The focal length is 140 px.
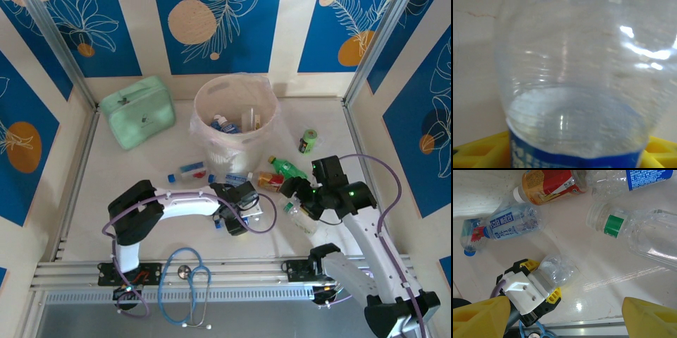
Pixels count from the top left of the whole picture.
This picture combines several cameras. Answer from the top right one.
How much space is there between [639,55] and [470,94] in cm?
11.7

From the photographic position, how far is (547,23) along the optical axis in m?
0.09

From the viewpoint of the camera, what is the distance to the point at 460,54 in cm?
9.1

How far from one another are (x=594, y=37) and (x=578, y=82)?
31mm

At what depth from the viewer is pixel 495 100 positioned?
97 millimetres

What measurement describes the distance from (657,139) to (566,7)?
0.09m

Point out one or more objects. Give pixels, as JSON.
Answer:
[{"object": "clear blue-labelled plastic bottle", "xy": [572, 105]}]

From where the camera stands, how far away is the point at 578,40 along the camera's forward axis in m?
0.09

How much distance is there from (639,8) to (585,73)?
0.165 feet

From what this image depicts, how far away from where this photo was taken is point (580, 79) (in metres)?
0.09

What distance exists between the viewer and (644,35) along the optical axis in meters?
0.08

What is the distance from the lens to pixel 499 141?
0.235ft

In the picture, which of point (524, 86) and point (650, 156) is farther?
point (524, 86)

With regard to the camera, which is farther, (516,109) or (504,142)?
(516,109)

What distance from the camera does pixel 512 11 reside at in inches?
3.33

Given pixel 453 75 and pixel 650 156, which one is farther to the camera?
pixel 453 75

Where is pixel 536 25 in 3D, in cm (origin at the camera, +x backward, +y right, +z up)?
(-8.6, -1.8, 3.6)

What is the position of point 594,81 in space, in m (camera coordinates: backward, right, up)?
(-0.093, 0.019, 0.002)
